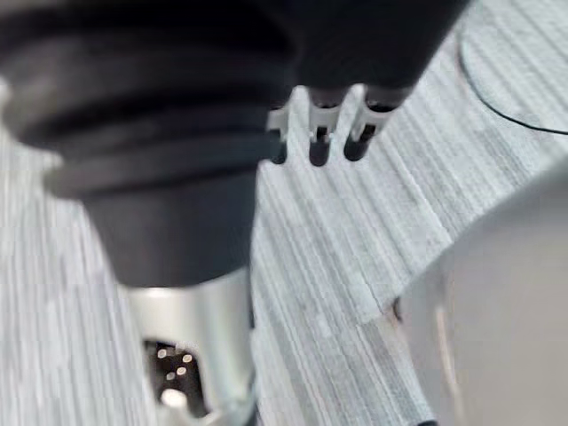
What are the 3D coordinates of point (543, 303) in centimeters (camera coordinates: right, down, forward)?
(17.1, 5.1, 16.8)

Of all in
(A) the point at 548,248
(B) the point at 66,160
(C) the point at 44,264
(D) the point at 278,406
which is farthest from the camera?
(C) the point at 44,264

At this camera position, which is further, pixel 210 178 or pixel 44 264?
pixel 44 264

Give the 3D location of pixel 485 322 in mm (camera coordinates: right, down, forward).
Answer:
(167, 79, 212)

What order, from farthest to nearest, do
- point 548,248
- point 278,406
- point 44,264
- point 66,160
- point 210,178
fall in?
point 44,264
point 278,406
point 548,248
point 66,160
point 210,178

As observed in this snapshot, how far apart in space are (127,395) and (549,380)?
710 millimetres

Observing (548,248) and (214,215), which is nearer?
(214,215)

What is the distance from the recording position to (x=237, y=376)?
0.072 meters

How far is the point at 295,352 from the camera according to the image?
54.0cm

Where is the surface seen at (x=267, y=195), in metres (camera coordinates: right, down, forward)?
(-0.022, -0.068, 0.662)

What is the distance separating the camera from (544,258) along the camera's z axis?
0.570 feet

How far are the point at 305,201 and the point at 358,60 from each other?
56.7 centimetres

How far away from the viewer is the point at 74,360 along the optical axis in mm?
640

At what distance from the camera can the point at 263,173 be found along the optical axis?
682 millimetres

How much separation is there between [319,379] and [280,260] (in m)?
0.245

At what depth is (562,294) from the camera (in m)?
0.160

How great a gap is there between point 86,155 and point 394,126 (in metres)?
0.616

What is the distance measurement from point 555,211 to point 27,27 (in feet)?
0.881

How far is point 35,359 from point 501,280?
1013 millimetres

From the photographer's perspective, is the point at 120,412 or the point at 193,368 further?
the point at 120,412

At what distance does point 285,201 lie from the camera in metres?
0.636

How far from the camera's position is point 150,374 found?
65mm

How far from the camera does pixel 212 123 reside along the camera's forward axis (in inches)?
1.69
